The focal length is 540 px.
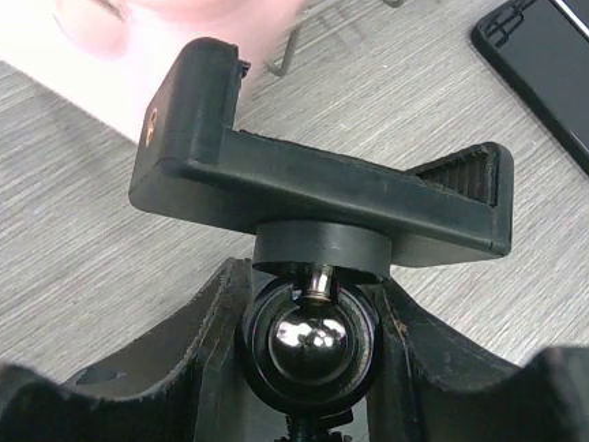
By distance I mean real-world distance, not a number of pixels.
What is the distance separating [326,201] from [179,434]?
0.04m

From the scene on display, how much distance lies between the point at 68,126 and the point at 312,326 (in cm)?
24.0

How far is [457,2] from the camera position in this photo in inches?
14.64

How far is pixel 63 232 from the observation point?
0.27 m

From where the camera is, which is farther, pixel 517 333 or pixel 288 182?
pixel 517 333

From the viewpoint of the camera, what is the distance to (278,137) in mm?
312

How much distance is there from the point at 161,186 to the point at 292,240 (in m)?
0.03

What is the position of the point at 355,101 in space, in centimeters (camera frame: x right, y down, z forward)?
(3.8, -7.4, 32.9)

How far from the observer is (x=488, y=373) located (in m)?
0.07

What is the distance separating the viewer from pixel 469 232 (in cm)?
10.1

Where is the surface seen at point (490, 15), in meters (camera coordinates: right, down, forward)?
(0.136, -0.142, 0.360)

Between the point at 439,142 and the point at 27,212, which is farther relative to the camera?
the point at 439,142

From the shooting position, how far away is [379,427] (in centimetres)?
10.9

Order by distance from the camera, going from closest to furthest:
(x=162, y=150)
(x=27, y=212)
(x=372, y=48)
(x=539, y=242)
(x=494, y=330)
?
(x=162, y=150), (x=27, y=212), (x=494, y=330), (x=539, y=242), (x=372, y=48)

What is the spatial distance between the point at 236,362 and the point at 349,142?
230mm

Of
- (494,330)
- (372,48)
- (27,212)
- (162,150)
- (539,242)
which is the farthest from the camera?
(372,48)

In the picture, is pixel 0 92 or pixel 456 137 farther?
pixel 456 137

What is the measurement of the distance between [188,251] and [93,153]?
7.4 centimetres

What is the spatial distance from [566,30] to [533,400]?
400 mm

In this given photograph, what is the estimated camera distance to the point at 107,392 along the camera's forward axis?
65 mm

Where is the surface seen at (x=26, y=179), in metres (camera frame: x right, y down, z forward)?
(-0.137, -0.021, 0.278)

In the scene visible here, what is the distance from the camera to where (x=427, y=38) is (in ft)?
1.17

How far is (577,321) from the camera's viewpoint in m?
0.31
